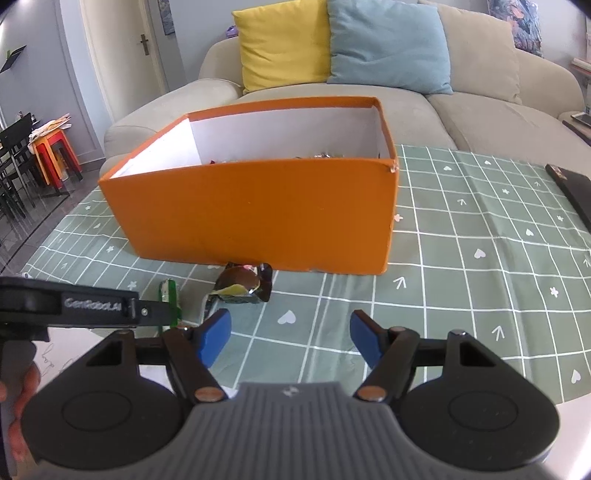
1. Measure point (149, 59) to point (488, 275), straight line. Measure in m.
around 3.158 m
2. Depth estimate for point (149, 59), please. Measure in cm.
around 205.9 cm
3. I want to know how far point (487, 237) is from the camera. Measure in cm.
around 26.5 cm
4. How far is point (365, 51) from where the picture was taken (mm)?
around 750 mm
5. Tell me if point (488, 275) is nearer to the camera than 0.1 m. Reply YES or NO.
NO
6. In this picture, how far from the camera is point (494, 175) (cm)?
around 36.0 cm
